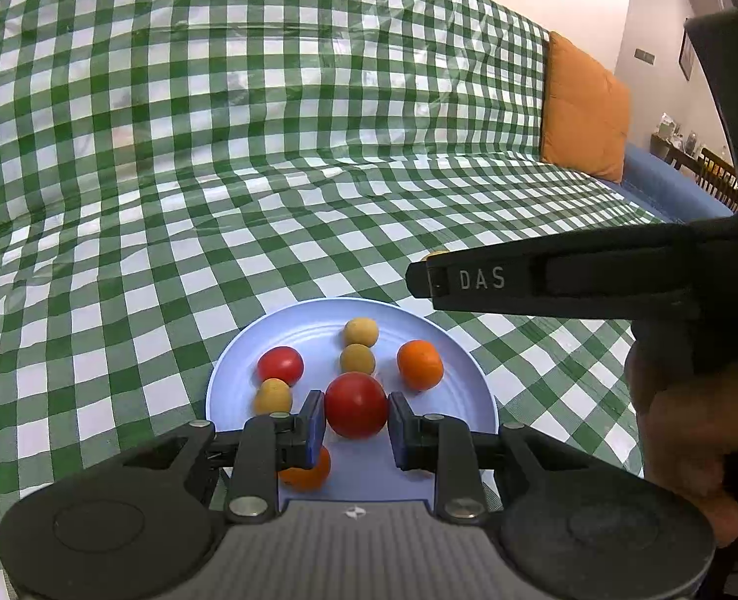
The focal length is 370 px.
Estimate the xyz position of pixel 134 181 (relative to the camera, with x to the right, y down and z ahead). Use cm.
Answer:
(-34.6, -17.9, 44.3)

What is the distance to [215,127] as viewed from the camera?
48.3 cm

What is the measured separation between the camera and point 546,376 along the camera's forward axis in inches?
12.10

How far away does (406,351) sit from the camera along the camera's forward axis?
0.27 meters

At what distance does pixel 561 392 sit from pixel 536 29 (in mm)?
1043

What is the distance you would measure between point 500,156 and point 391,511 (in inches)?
35.22

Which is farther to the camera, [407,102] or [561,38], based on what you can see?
[561,38]

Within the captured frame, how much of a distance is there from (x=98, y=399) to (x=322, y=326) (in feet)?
0.64

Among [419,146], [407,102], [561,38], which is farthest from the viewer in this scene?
[561,38]

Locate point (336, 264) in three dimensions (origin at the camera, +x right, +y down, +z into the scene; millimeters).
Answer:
(-35, -38, 388)

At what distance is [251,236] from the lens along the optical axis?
400 mm

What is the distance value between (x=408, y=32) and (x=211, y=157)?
17.72 inches

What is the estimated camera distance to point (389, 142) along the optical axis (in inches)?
26.20

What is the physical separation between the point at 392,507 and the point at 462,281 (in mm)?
66

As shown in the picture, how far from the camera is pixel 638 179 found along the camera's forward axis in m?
1.05

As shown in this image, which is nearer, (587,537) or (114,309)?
(587,537)

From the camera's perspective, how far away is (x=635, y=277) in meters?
0.06

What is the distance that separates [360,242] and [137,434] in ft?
1.03

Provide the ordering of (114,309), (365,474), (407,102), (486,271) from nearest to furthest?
(486,271) → (365,474) → (114,309) → (407,102)

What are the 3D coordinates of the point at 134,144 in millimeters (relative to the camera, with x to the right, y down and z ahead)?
(-338, -229, 417)

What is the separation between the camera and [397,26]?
0.56m

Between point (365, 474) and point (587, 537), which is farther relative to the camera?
point (365, 474)

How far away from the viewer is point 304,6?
45.7 centimetres
